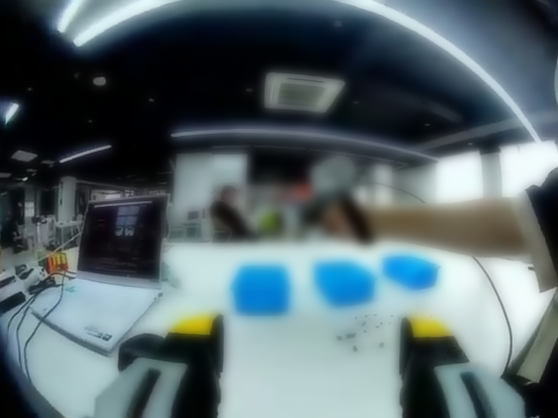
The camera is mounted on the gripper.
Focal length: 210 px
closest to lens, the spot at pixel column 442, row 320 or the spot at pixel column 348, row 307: The spot at pixel column 442, row 320.
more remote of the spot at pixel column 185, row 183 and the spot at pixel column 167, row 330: The spot at pixel column 185, row 183.
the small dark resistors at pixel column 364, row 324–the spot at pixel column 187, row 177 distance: 5515 millimeters.
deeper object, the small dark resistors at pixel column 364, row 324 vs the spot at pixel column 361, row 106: The spot at pixel column 361, row 106.
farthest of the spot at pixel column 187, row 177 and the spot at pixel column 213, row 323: The spot at pixel column 187, row 177.
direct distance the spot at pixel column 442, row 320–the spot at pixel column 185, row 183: 5614 millimeters.
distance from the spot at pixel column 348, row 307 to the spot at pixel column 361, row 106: 3167 millimeters.
